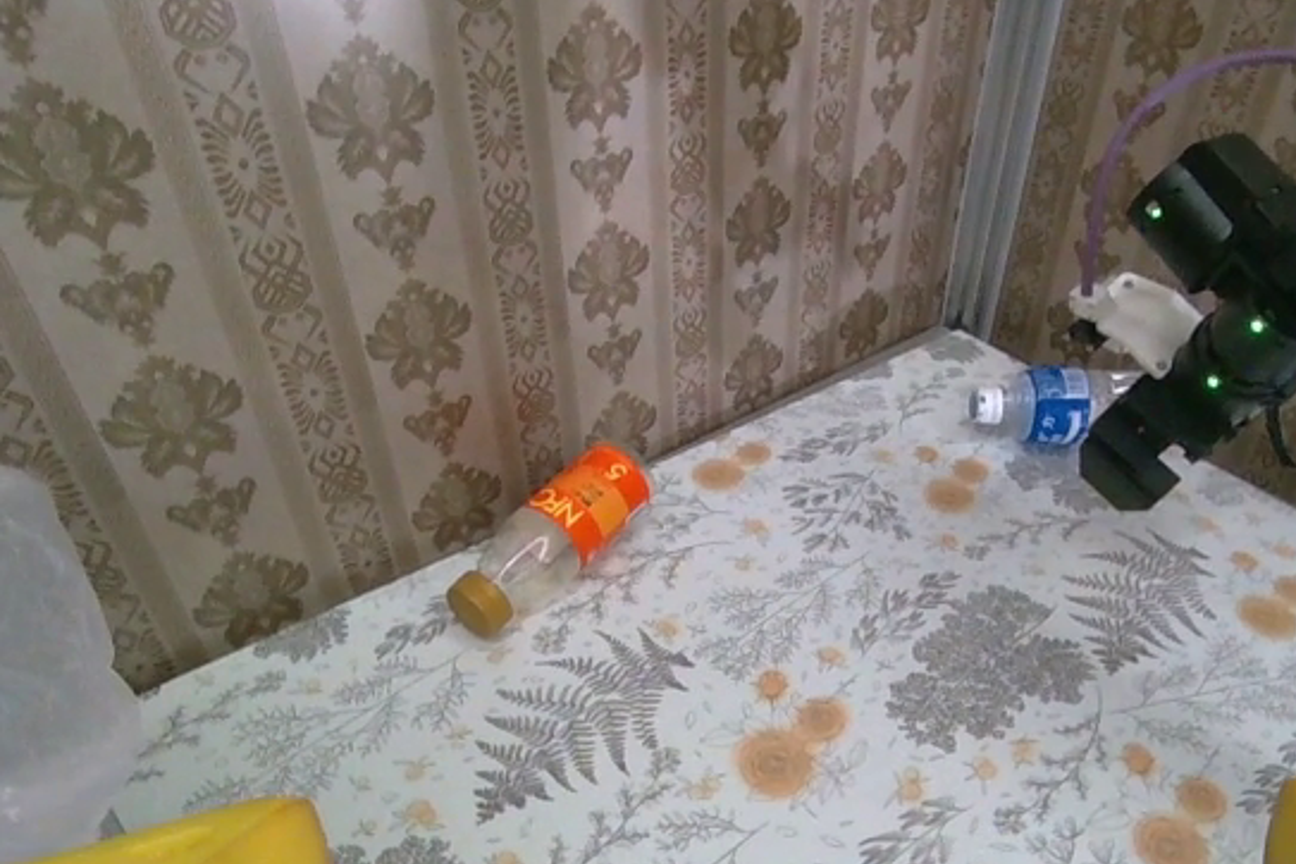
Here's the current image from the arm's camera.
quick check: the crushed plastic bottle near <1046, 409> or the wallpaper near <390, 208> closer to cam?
the wallpaper

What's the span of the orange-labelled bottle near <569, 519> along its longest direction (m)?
around 0.157 m

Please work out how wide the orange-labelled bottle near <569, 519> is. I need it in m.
around 0.056 m

